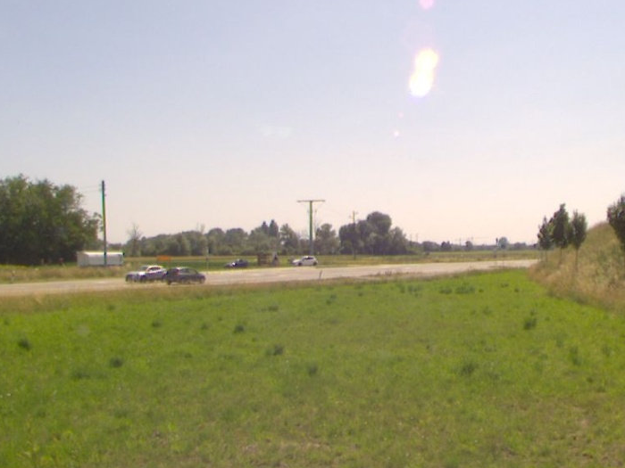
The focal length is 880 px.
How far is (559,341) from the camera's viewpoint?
31089mm

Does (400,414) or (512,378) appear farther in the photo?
(512,378)

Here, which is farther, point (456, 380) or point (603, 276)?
point (603, 276)

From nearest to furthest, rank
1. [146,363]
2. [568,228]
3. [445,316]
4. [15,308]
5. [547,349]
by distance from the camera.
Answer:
[146,363] → [547,349] → [445,316] → [15,308] → [568,228]

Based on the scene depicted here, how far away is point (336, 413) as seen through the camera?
19160 mm

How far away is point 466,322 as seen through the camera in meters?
40.5

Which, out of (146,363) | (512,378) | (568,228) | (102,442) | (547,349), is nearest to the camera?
(102,442)

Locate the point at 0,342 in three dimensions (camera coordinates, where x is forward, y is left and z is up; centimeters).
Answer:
(3378, 1179, -399)

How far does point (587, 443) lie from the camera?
1606cm

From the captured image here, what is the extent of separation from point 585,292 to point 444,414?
114 ft

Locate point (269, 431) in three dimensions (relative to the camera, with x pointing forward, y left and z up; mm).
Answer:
(17311, 834, -3785)

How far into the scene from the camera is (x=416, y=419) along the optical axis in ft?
60.5

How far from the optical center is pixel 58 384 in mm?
22587

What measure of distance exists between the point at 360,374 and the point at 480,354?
21.4 ft

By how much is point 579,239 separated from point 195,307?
33.3 metres

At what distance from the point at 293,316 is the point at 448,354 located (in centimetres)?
1565

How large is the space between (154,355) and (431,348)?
9.73 metres

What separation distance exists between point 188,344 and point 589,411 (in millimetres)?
17045

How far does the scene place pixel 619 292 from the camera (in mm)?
45751

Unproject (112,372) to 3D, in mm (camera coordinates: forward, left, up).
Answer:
(24892, 5618, -3761)

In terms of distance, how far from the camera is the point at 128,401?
2093 centimetres

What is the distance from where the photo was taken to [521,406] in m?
19.9

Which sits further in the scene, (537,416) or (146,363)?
(146,363)
